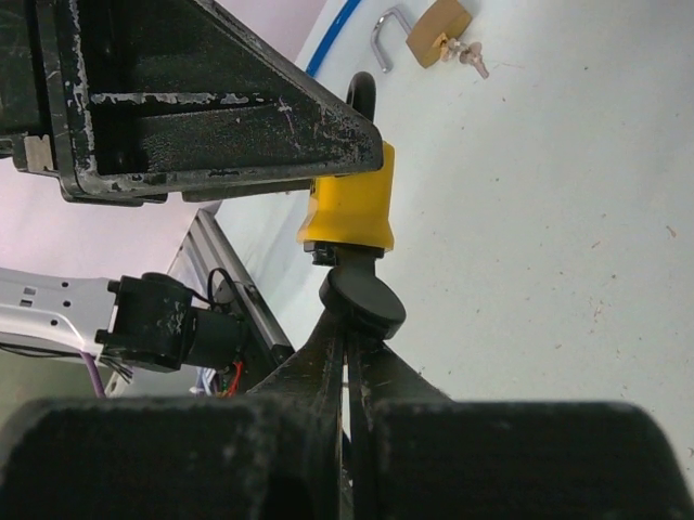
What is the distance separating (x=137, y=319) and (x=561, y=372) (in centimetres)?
36.1

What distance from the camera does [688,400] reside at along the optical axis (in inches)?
8.41

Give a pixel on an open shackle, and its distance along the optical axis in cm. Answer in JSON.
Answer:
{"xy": [376, 43], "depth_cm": 50.6}

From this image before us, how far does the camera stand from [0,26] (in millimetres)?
121

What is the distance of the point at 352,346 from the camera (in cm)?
10.8

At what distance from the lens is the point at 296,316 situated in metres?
0.47

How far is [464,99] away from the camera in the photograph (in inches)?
15.00

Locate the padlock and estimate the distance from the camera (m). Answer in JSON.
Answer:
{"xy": [352, 206], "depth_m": 0.143}

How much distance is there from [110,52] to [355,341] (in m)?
0.10

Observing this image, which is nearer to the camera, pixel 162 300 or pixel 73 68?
pixel 73 68

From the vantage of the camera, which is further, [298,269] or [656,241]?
[298,269]

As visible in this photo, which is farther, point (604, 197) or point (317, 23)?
point (317, 23)

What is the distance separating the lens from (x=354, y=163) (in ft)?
0.45

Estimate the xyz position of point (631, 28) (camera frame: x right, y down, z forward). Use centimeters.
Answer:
(17.8, -14.4, 28.8)

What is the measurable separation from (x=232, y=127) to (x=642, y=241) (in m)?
0.23

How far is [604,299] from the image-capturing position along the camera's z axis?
254mm

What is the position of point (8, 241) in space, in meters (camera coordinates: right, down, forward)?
(-0.483, -0.027, 0.660)

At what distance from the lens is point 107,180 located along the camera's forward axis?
0.12m
